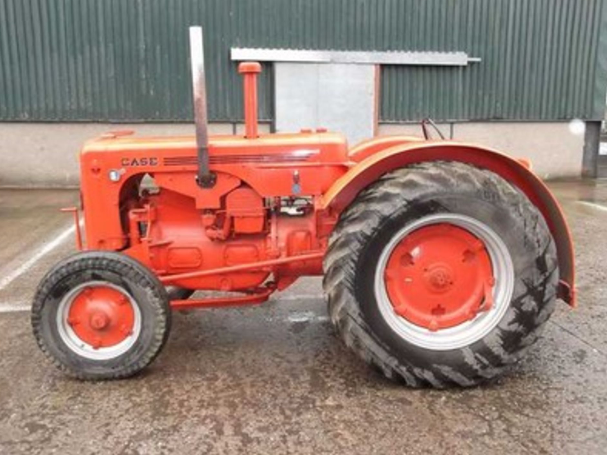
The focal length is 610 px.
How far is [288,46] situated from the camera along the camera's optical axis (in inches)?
392

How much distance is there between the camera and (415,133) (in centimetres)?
1051

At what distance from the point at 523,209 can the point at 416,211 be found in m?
0.55

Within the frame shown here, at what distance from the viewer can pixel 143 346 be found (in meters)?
3.19

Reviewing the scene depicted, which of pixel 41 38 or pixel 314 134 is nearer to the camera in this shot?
pixel 314 134

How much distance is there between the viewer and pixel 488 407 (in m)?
2.95

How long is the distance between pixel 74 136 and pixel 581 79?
8873 millimetres

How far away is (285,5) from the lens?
9.83m

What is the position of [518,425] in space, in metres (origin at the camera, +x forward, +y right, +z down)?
(2.80, 0.99, 0.92)

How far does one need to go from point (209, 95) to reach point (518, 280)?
7.89 meters

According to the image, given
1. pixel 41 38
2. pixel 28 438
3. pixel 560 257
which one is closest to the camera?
pixel 28 438

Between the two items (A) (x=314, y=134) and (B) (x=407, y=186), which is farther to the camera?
(A) (x=314, y=134)

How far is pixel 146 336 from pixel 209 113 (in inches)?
291

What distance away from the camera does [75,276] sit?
3147 mm

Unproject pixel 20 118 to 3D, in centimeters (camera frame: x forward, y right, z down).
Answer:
(983, -460, -177)

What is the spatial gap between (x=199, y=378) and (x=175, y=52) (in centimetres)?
760

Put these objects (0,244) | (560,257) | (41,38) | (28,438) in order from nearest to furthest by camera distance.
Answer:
(28,438)
(560,257)
(0,244)
(41,38)

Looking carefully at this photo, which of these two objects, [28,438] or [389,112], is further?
[389,112]

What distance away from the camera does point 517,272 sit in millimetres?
3058

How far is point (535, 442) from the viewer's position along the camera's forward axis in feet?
8.77

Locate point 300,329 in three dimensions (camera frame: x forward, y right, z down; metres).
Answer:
(4.04, -0.02, 0.68)

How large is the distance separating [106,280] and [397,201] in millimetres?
1557

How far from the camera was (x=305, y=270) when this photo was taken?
3.48 m
